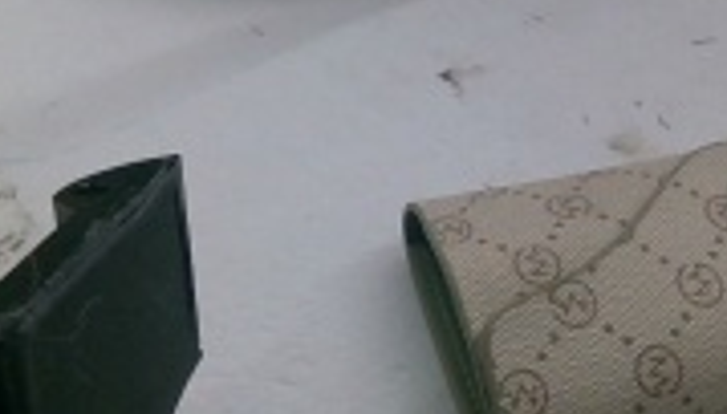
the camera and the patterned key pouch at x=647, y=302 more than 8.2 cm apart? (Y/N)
Y.
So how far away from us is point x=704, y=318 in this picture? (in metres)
The camera is 0.150 m from point x=704, y=318.
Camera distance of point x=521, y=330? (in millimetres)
Roughly 146 mm from the viewpoint.
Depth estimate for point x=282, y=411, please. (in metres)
The camera is 0.170 m from point x=282, y=411.
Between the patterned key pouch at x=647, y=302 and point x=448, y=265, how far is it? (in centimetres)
Somewhere around 3.7 cm.
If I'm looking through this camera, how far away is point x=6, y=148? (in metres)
Its depth is about 0.223 m.
